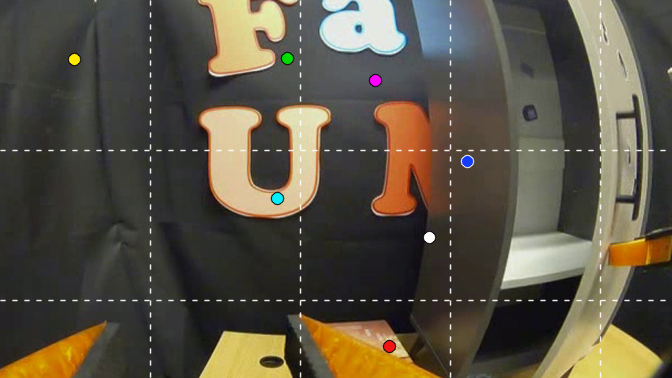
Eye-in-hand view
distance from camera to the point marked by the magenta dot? About 836 mm
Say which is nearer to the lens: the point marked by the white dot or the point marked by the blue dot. The point marked by the blue dot
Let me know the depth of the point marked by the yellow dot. About 622 mm
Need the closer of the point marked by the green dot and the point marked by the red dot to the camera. The point marked by the red dot
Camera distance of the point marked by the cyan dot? About 847 mm
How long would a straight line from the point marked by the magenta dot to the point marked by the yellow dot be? About 745 mm
